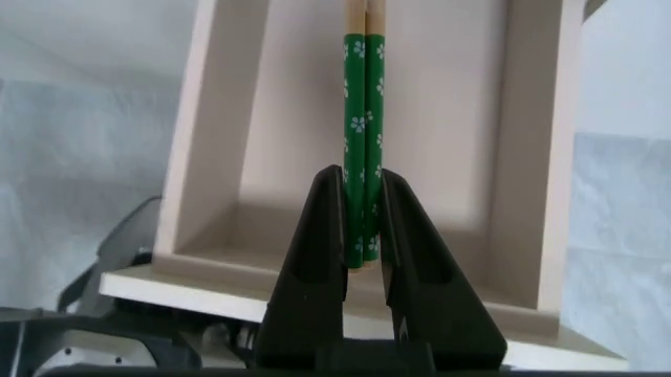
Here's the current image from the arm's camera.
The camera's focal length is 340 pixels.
Prompt: Estimate how far from the lens the spot at (247, 137) is. (Unit: inches)
Response: Looks like 18.4 inches.

Prompt: Estimate how far from the lens the spot at (287, 142) is. (Unit: inches)
Response: Looks like 18.4 inches.

Prompt: Estimate how far from the lens the spot at (170, 200) is. (Unit: inches)
Response: Looks like 12.9 inches.

